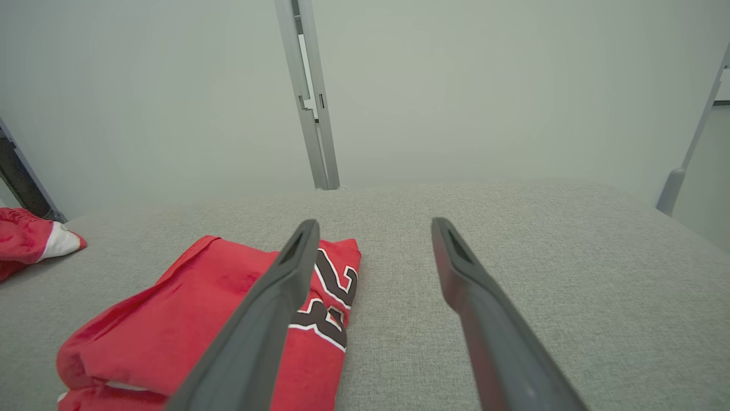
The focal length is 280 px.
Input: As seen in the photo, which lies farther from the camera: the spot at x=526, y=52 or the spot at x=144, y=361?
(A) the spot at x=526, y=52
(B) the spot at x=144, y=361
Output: A
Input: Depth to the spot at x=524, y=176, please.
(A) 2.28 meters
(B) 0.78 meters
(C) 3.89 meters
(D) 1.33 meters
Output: B
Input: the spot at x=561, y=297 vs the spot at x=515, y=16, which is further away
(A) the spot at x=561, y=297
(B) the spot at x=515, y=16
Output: B
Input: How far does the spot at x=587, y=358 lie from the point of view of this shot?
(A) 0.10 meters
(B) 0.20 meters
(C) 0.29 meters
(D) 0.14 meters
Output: B
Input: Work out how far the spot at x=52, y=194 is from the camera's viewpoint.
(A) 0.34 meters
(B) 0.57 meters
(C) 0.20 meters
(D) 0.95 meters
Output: D
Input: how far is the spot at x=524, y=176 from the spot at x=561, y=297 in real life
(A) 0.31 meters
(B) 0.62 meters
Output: B
